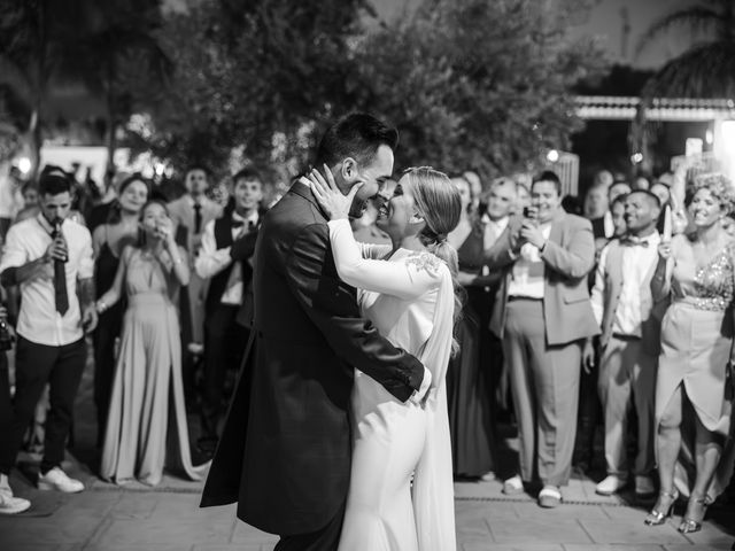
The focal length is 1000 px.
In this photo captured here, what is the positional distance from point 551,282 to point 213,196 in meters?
7.16

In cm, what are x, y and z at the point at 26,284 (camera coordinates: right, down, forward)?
(-216, 5, 636)

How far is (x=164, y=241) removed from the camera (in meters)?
6.78

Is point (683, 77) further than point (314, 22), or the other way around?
point (683, 77)

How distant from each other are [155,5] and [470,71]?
14.5m

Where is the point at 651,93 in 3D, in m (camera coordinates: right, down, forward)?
(4.83, -3.09, 17.05)

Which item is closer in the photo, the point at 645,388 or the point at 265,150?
the point at 645,388

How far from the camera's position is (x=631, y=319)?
22.3 feet

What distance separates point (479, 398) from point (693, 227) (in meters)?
1.88

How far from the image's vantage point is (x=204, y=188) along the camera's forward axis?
9.97 meters

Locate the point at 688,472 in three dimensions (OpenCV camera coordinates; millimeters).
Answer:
(2023, 1241, 6324)

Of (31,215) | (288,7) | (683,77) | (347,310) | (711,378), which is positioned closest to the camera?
(347,310)

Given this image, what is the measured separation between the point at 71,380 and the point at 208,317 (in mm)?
1225

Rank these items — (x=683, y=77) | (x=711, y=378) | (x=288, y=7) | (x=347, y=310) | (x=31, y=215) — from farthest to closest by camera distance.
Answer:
(x=683, y=77) > (x=288, y=7) > (x=31, y=215) > (x=711, y=378) > (x=347, y=310)

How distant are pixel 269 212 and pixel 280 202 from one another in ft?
0.21

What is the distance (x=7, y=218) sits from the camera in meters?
13.1

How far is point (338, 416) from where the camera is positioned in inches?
145

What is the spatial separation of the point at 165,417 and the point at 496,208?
2.77 m

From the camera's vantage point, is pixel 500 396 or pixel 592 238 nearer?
pixel 592 238

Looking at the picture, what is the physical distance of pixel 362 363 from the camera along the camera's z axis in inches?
140

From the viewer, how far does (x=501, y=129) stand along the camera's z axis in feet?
45.8

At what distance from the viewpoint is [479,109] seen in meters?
13.8

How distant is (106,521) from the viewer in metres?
5.85
